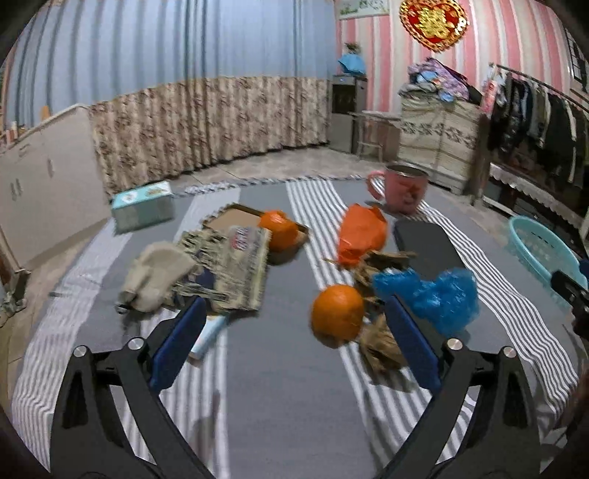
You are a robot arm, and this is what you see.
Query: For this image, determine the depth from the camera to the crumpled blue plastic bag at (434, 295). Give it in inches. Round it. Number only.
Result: 5
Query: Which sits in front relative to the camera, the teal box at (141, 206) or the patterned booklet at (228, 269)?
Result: patterned booklet
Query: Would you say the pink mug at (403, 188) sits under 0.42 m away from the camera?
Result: yes
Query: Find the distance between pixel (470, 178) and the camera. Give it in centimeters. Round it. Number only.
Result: 164
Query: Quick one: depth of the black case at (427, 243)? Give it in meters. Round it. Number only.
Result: 0.25
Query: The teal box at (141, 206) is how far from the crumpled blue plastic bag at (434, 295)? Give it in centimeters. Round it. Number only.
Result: 39
